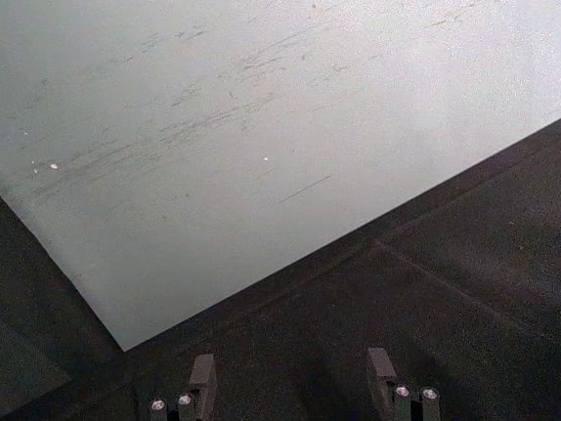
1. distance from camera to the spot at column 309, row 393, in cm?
Somewhere near 29.3 cm.
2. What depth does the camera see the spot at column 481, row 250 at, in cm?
36.5 cm.
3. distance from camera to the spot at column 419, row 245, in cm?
Around 39.7 cm.
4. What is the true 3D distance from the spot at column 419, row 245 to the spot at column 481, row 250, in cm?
Around 5.7 cm.
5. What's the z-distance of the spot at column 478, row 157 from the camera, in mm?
Looks like 900 mm.
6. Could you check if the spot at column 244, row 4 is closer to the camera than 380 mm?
No.
